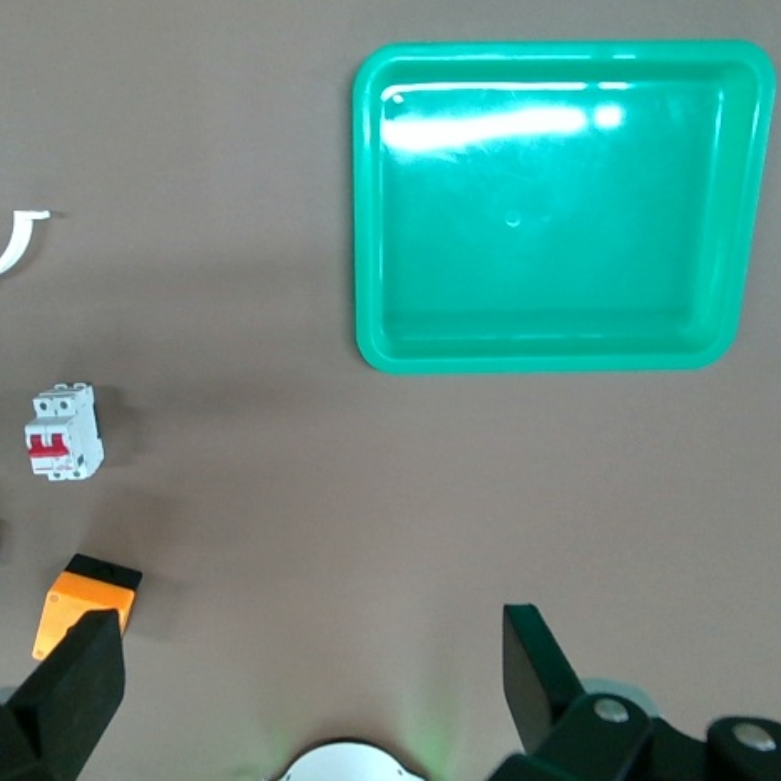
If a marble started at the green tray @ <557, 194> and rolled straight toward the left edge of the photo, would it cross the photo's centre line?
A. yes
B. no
A.
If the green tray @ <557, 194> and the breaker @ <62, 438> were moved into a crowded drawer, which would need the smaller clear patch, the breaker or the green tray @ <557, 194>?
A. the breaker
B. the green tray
A.
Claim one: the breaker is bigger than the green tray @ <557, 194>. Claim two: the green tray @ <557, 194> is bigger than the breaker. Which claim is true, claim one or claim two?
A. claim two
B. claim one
A.
